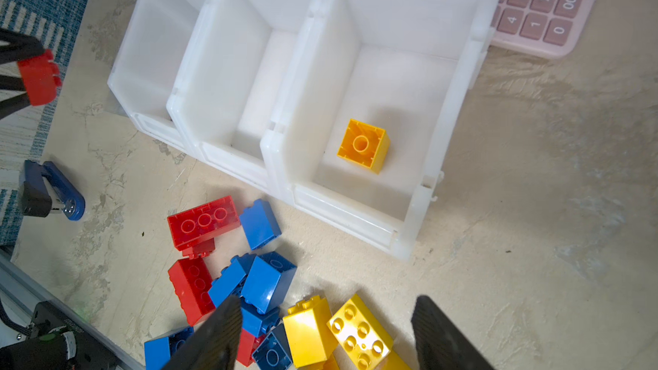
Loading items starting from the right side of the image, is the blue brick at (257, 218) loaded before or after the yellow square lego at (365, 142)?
after
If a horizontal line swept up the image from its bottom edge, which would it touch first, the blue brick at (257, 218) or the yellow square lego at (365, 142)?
the blue brick
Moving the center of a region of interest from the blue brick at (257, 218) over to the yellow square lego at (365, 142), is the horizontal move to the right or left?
right
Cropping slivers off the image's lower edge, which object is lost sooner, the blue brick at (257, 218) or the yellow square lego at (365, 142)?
the blue brick
